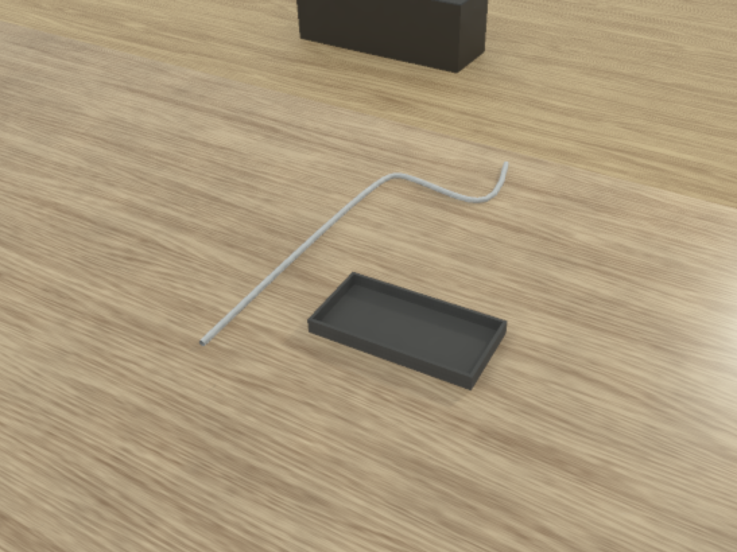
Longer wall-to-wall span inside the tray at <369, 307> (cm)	13
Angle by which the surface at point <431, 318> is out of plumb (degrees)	89
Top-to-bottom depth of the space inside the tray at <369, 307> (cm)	1
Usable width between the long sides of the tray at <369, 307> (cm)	6
